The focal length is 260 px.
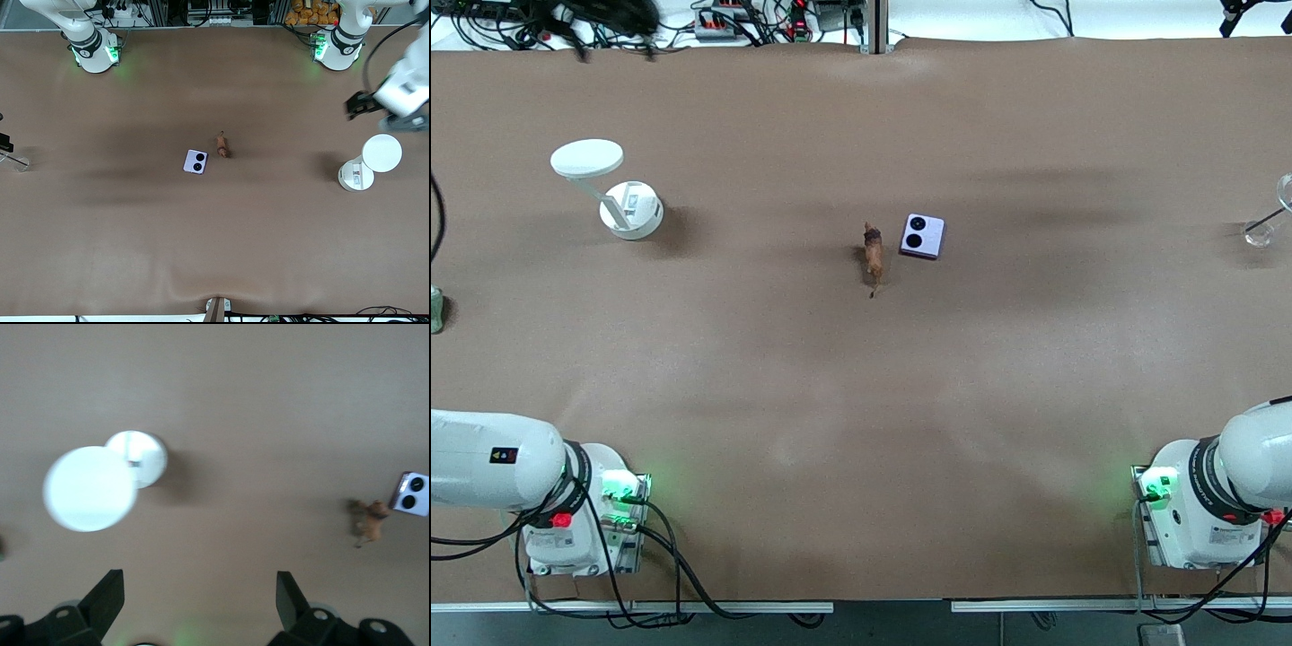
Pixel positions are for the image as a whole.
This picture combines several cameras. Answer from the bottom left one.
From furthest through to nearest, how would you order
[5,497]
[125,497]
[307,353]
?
[5,497] → [307,353] → [125,497]

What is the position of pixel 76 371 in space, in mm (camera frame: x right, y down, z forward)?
(-279, -231, 514)

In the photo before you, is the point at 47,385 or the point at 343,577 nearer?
the point at 47,385

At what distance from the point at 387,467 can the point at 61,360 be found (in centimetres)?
70.4

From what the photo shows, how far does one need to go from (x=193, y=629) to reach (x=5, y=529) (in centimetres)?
51.1

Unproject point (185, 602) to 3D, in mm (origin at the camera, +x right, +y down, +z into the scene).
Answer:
(-75, 281, 638)

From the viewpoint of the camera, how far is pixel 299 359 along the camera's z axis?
0.501 m

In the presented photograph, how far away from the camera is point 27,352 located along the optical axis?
508mm

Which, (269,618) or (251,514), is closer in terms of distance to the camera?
(251,514)

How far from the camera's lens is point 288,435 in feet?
1.760

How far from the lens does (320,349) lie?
19.53 inches

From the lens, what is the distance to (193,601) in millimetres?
637

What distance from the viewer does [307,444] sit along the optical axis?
1.773 feet

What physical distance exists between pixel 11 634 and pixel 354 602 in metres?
0.712

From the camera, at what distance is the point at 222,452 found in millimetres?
547

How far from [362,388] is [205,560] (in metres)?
0.494

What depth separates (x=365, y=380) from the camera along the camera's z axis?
0.508m
